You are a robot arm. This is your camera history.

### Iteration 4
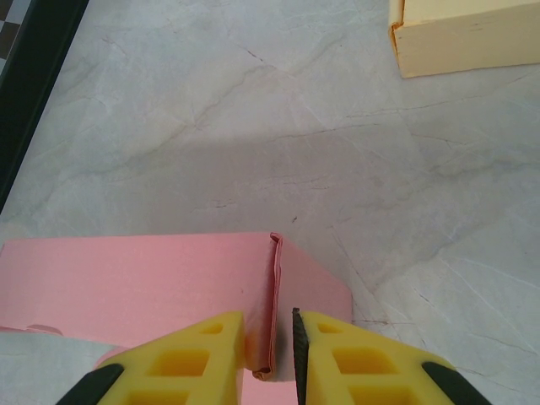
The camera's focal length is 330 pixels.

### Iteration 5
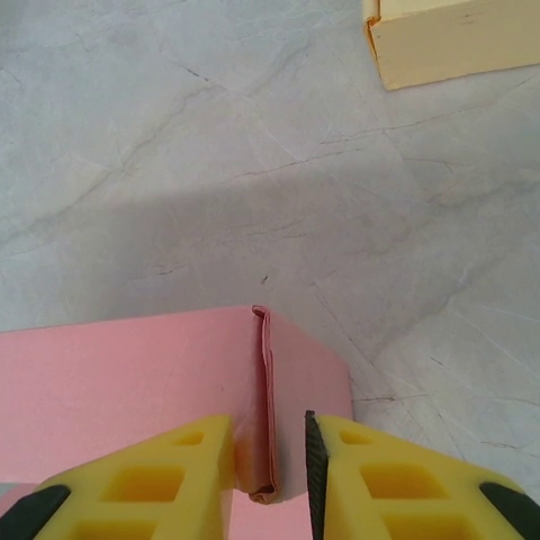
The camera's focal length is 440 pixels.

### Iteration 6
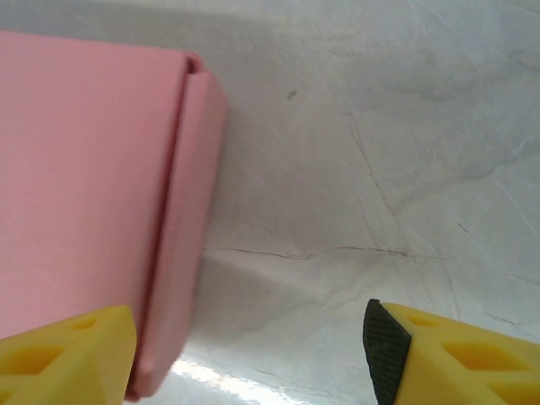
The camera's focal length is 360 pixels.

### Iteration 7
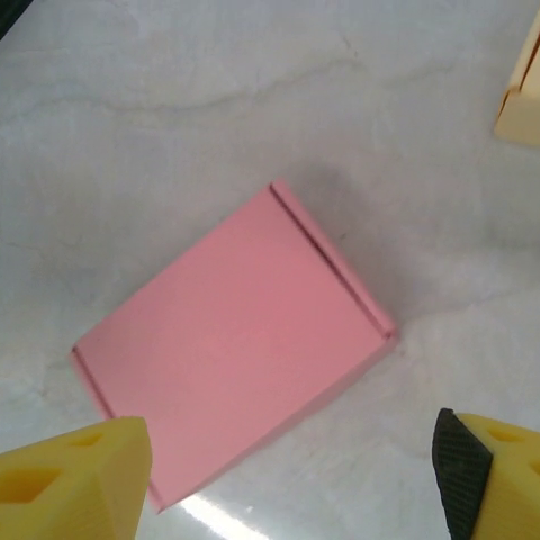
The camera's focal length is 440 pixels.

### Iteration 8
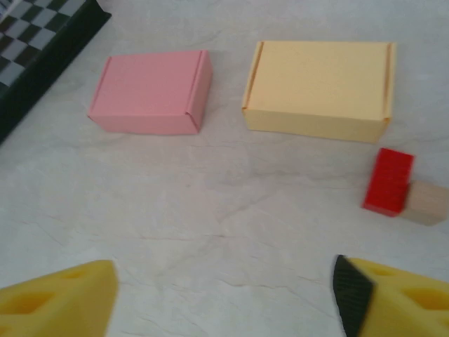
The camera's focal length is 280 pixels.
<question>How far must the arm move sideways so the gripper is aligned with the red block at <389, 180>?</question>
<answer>right by 16.1 cm</answer>
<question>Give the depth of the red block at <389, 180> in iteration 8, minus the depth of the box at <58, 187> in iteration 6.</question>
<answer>15.4 cm</answer>
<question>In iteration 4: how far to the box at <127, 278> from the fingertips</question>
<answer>around 5.7 cm</answer>
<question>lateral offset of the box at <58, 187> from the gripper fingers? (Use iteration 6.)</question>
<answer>left by 6.1 cm</answer>
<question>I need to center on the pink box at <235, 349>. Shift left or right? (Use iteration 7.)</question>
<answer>left</answer>
